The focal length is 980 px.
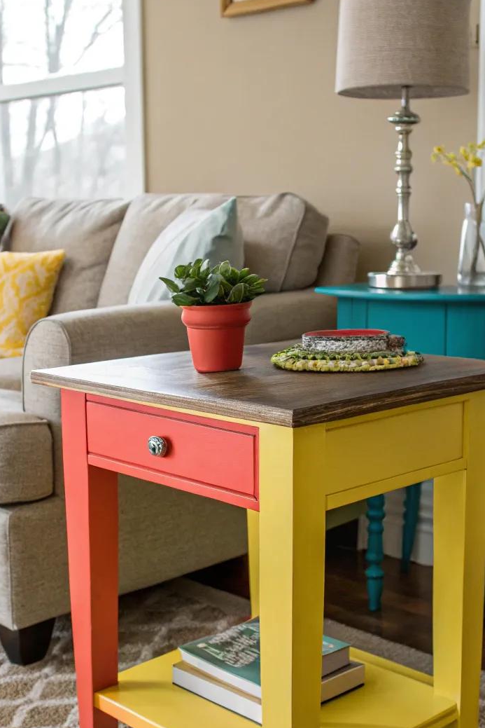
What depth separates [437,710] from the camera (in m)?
1.42

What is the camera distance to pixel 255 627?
1604 millimetres

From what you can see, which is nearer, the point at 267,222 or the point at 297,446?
the point at 297,446

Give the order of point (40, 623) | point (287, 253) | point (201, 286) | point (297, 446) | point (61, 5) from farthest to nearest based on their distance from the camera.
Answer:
point (61, 5)
point (287, 253)
point (40, 623)
point (201, 286)
point (297, 446)

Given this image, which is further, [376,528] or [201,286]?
[376,528]

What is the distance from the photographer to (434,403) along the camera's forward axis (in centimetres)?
133

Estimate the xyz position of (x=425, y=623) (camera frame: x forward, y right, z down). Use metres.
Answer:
(2.10, 0.39, 0.56)

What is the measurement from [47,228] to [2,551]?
57.4 inches

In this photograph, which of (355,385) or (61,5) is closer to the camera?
(355,385)

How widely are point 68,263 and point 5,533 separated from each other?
1234 mm

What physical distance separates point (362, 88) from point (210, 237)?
0.47 metres

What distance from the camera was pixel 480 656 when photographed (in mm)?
1466

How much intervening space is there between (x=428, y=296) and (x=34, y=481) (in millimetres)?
839

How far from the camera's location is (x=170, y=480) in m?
1.32

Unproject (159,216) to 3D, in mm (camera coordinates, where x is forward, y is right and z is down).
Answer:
(2719, -229, -410)

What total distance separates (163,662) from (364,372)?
609 millimetres

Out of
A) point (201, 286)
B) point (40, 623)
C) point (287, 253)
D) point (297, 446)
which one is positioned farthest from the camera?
point (287, 253)

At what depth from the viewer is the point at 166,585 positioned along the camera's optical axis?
2.32 meters

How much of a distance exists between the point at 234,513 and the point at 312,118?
120 centimetres

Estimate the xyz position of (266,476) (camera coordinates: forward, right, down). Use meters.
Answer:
(1.18, 0.03, 0.13)

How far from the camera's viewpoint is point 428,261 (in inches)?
101

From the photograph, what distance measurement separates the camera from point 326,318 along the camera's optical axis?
2.41m

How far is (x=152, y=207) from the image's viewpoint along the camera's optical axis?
278 cm
